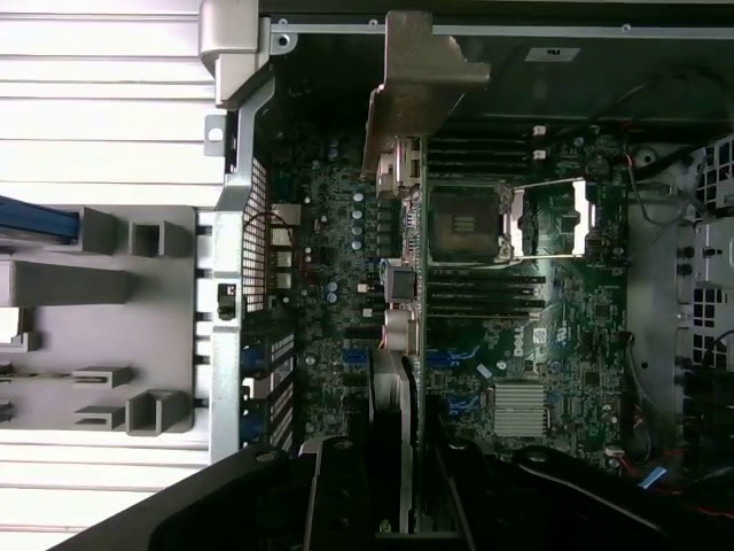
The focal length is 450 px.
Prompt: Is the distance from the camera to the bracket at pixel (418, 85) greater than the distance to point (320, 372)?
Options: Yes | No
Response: No

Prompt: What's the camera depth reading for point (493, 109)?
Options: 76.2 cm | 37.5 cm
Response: 37.5 cm

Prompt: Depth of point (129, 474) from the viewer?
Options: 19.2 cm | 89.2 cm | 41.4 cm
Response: 41.4 cm

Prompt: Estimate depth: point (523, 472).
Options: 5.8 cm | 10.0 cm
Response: 10.0 cm

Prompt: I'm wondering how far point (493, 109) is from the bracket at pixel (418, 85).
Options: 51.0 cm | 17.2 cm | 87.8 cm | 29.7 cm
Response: 29.7 cm

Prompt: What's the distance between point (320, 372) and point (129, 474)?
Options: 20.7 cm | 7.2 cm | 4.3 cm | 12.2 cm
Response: 20.7 cm

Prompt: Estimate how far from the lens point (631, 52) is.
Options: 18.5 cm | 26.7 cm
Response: 26.7 cm

